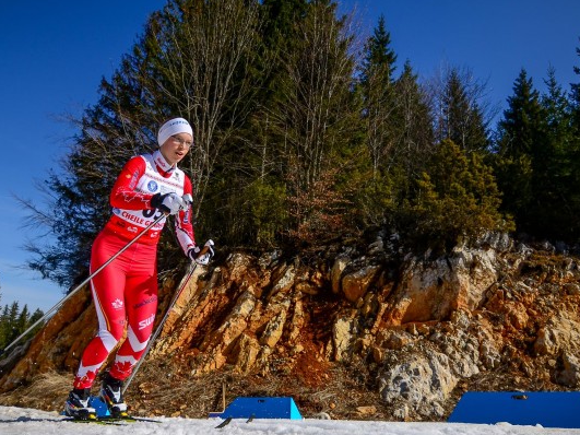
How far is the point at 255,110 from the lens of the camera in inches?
513

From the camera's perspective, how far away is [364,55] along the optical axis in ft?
44.4

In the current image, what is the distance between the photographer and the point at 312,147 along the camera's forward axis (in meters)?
12.4

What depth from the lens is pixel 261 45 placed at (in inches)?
541

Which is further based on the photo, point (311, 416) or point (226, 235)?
point (226, 235)

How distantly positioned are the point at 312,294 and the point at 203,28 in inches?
305

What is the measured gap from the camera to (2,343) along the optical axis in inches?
1783

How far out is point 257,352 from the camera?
8.62 metres

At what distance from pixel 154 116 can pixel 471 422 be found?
1019 centimetres

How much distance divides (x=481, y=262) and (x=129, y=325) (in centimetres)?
750

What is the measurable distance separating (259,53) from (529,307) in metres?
10.6

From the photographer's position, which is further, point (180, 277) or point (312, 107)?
point (312, 107)

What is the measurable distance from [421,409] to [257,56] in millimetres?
10550

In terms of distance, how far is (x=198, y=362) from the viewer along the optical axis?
862cm

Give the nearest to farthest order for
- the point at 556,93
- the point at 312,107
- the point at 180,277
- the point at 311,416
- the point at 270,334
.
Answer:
the point at 311,416, the point at 270,334, the point at 180,277, the point at 312,107, the point at 556,93

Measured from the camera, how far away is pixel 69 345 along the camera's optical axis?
996 cm

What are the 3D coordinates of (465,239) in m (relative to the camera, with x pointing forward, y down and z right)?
(9.53, 0.48, 3.85)

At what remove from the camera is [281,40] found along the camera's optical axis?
544 inches

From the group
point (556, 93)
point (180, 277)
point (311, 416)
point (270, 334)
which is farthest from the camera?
point (556, 93)

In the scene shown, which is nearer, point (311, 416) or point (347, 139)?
point (311, 416)

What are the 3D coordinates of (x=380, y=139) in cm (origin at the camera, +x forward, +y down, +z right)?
(1661, -301, 347)

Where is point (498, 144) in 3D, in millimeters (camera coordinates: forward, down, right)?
(19817, -3346, 9569)

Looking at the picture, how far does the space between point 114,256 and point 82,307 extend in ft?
26.3
